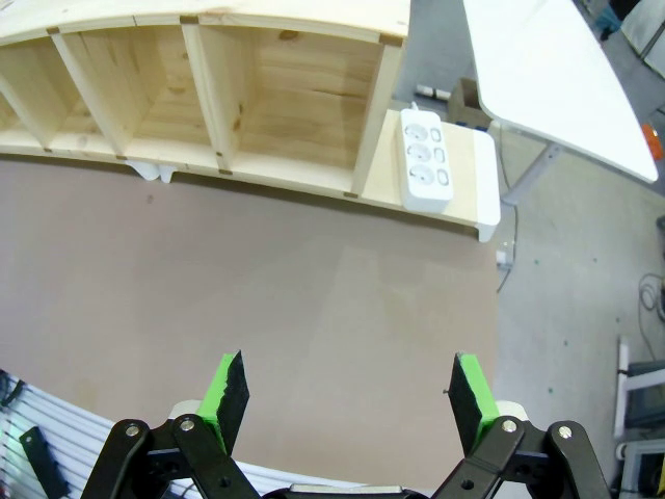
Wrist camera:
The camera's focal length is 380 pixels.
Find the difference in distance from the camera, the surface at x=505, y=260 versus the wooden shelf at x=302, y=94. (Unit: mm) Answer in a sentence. That's about 996 millimeters.
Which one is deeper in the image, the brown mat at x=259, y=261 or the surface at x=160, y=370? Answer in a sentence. The brown mat at x=259, y=261 is deeper.
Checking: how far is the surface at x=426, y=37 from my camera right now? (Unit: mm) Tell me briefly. Around 2244 millimeters.
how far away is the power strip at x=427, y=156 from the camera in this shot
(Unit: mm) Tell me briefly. Around 547 millimeters.
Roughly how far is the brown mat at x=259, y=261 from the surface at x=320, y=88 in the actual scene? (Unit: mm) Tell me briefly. Estimated: 301 millimeters.
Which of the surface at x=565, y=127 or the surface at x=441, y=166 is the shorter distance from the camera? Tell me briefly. Should be the surface at x=441, y=166.
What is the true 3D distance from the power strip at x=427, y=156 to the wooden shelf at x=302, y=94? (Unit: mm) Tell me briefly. Looks like 233 millimeters.
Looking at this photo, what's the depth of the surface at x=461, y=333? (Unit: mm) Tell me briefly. Depth: 540 millimeters.
